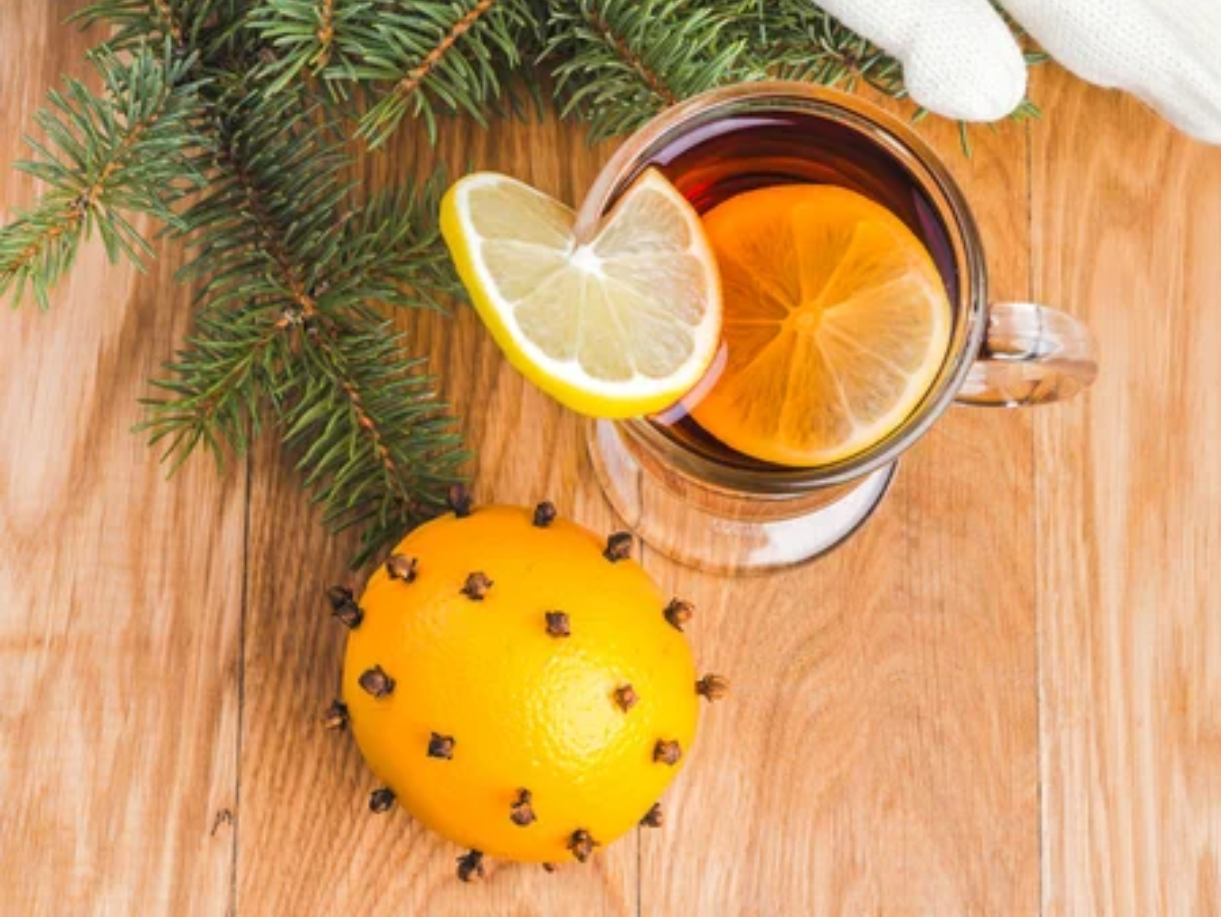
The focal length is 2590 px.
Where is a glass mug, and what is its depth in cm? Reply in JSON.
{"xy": [975, 364], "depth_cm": 55.2}
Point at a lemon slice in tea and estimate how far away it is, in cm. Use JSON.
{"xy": [820, 324], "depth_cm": 52.7}
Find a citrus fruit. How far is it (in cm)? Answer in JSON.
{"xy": [519, 685], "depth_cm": 53.4}
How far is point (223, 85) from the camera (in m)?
0.571
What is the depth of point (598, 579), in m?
0.553
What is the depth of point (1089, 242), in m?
0.631
